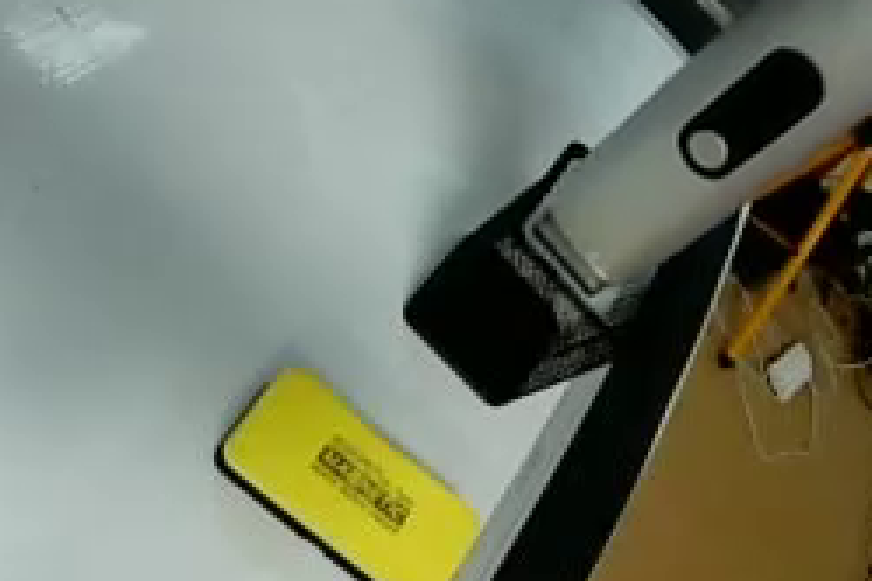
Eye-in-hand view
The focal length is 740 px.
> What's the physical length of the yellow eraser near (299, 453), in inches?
About 4.4 inches
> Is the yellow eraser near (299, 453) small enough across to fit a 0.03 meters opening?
No
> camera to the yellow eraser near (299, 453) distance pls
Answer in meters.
About 0.295 meters
